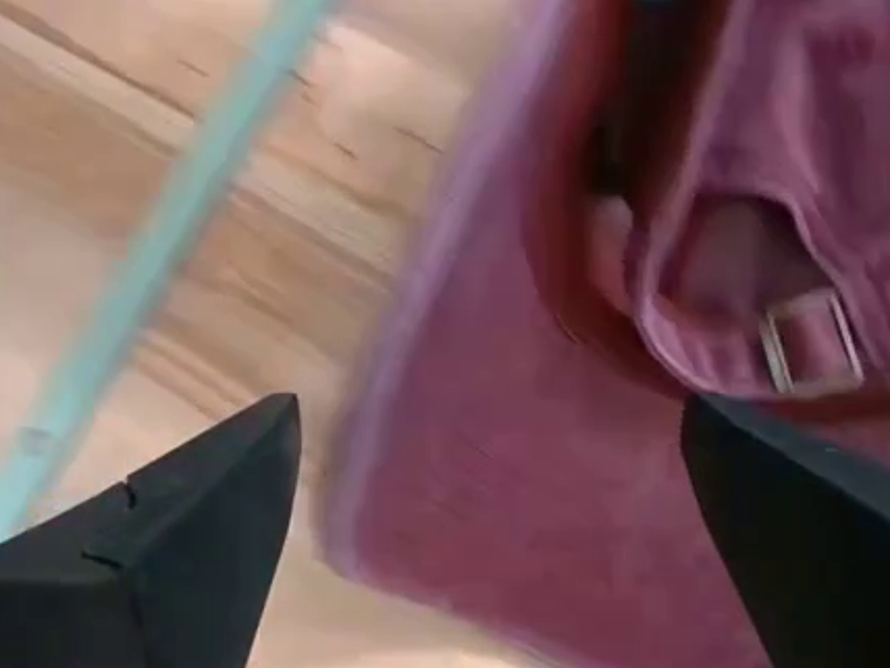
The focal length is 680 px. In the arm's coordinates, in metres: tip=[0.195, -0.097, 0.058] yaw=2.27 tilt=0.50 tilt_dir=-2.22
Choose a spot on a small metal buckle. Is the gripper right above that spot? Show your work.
Small metal buckle: at (797, 388)
Spot straight below the gripper: (512, 406)
Offset right in the picture ≈ 0.072 m
Offset up in the picture ≈ 0.005 m
Picture right, in the arm's axes = (cos(yaw), sin(yaw)) = (cos(2.27), sin(2.27)) = (-0.644, 0.765)
Picture up, in the arm's axes = (-sin(yaw), cos(yaw)) = (-0.765, -0.644)
Move = offset right × picture right + offset up × picture up = 0.072 × (-0.644, 0.765) + 0.005 × (-0.765, -0.644) = (-0.050, 0.052) m
Target = tip + move = (0.195, -0.097) + (-0.050, 0.052) = (0.145, -0.045) m
Length of the move = √((-0.050)² + 0.052²) = 0.072 m
Lined up (within 0.02 m)? 0.072 ≥ 0.02, so no
